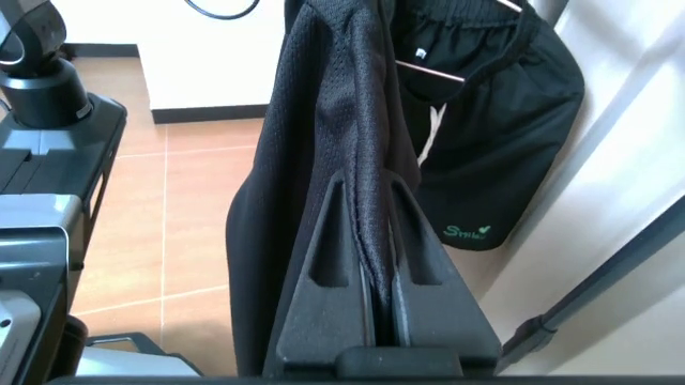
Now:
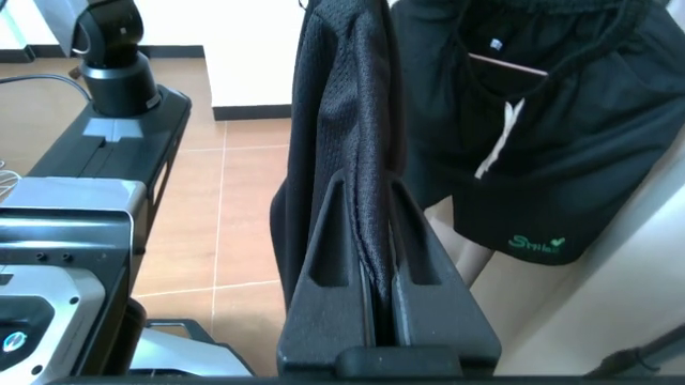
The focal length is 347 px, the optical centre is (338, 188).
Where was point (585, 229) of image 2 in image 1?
[506, 217]
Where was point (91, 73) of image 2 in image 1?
[10, 83]
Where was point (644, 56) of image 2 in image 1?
[539, 66]
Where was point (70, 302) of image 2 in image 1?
[2, 325]
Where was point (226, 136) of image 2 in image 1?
[167, 140]
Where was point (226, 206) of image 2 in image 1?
[171, 213]
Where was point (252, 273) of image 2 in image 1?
[202, 279]
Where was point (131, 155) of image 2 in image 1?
[61, 168]
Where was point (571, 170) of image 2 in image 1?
[489, 166]
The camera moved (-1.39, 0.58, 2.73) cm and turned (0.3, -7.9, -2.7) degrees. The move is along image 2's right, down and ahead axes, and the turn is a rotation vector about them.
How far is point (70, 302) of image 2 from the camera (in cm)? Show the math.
In image 1: (2, 325)
Lens distortion: small
With the camera's turn undone = (2, 325) rotated by (-0.3, 7.9, 2.7) degrees = (79, 299)
Shift in x = 79 − 70 = 9 px, too small to triangulate
Estimated depth ≈ 32.2 cm
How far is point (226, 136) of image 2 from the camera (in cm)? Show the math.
In image 1: (167, 140)
Lens distortion: small
With the camera's turn undone = (167, 140) rotated by (-0.3, 7.9, 2.7) degrees = (225, 138)
Shift in y = 138 − 136 = 2 px, too small to triangulate
Estimated depth ≈ 168.2 cm
